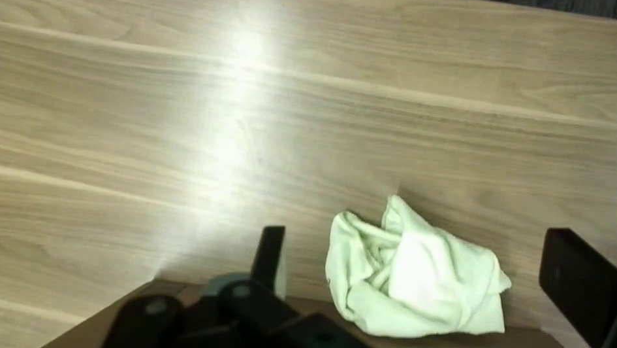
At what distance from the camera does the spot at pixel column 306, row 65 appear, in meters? Depth: 0.54 meters.
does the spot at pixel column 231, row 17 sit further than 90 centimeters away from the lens No.
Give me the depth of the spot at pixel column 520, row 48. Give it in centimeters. About 51 centimeters.
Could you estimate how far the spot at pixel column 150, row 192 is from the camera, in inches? Around 23 inches.
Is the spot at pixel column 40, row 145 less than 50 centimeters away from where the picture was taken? No.
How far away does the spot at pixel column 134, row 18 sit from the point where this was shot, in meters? Its depth is about 0.57 meters.
